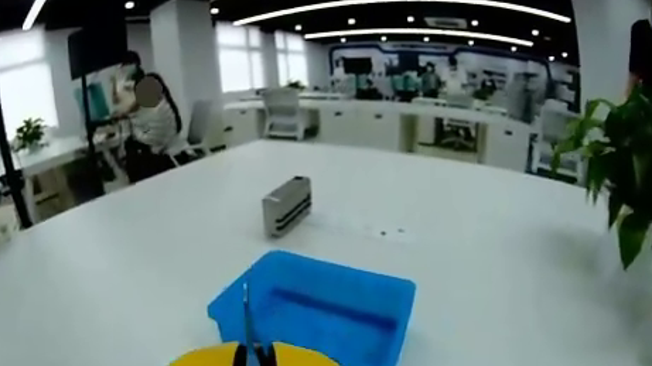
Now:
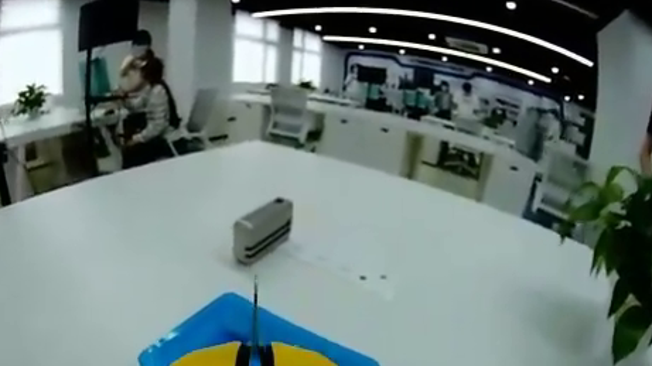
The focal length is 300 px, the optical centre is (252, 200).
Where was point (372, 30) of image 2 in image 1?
[351, 21]
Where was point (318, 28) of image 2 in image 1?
[299, 28]
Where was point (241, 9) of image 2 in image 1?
[221, 19]
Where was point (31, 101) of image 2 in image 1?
[30, 135]
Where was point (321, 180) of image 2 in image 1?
[328, 163]
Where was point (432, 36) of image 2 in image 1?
[410, 18]
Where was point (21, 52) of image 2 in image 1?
[13, 89]
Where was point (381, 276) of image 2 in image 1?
[399, 230]
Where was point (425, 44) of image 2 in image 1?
[405, 28]
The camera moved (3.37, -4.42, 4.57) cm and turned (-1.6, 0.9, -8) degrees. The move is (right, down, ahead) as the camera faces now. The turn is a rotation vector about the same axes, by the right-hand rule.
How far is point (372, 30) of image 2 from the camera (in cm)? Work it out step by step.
In image 1: (351, 21)
Lens distortion: too large to triangulate
Estimated depth ≈ 483.3 cm
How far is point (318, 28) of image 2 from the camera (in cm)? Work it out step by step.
In image 1: (299, 28)
Lens distortion: too large to triangulate
Estimated depth ≈ 548.5 cm
